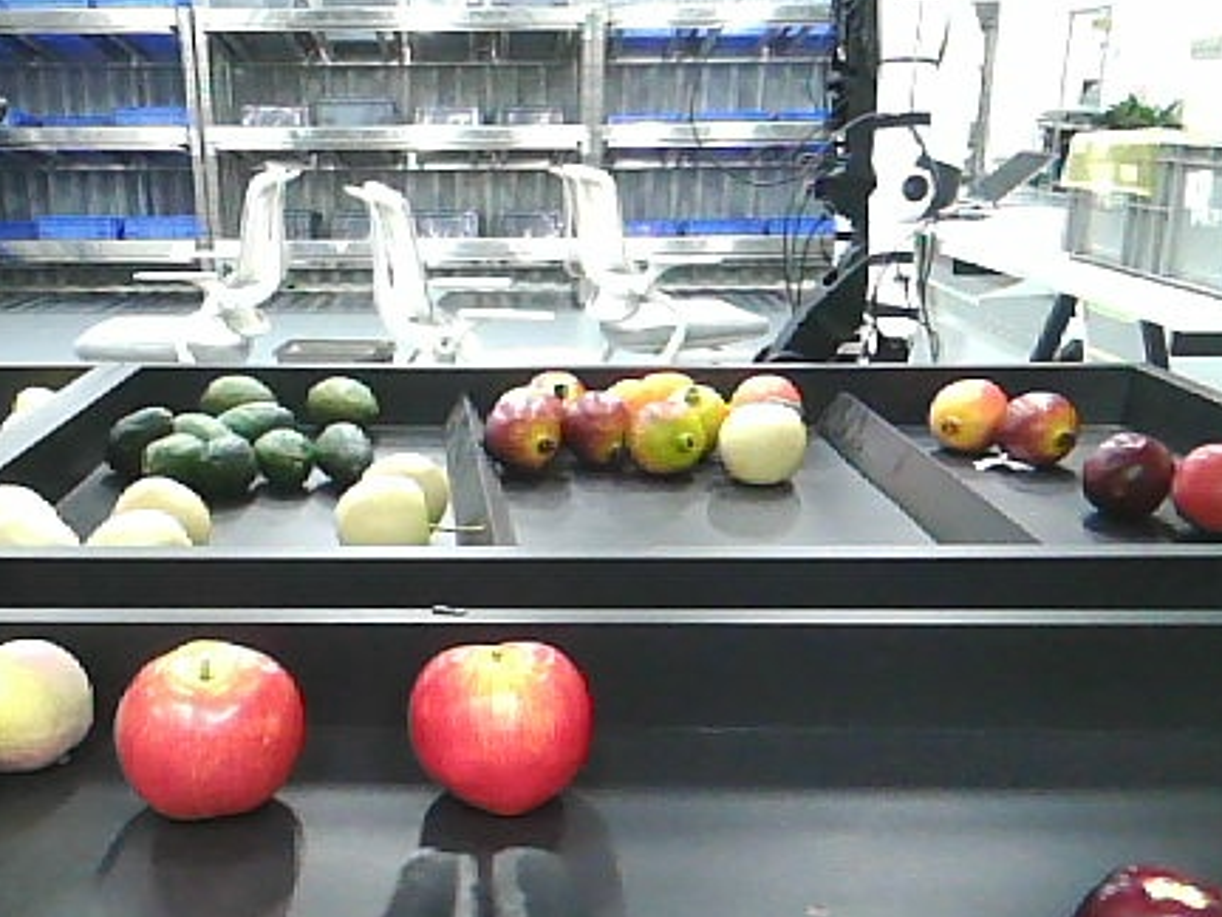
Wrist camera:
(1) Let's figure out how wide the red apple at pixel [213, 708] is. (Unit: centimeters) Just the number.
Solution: 10
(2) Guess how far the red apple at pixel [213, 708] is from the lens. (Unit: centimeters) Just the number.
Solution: 71
